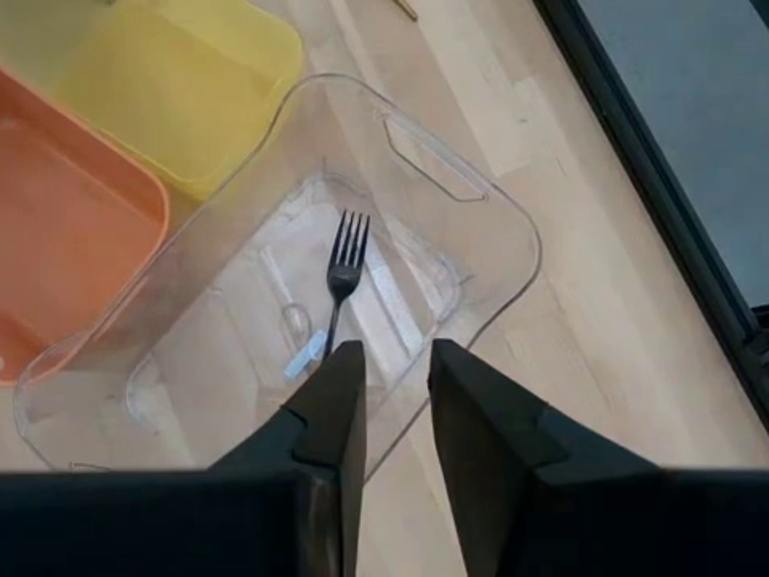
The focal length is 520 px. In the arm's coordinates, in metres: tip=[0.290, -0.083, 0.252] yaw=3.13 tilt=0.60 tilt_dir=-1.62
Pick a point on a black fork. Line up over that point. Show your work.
Black fork: pixel (343, 263)
Going straight down, the gripper lands at: (352, 405)
Error right in the image ≈ -0.006 m
Error up in the image ≈ 0.100 m
Image right, in the arm's axes = (cos(yaw), sin(yaw)) = (cos(3.13), sin(3.13)) = (-1.000, 0.012)
Image up, in the arm's axes = (-sin(yaw), cos(yaw)) = (-0.012, -1.000)
Move = error right * image right + error up * image up = -0.006 * (-1.000, 0.012) + 0.100 * (-0.012, -1.000) = (0.005, -0.100) m
Target = tip + move = (0.290, -0.083) + (0.005, -0.100) = (0.295, -0.183) m
Length of the move = sqrt(0.005^2 + (-0.100)^2) = 0.100 m
Lined up to begin with (within 0.02 m)? 0.100 >= 0.02, so no
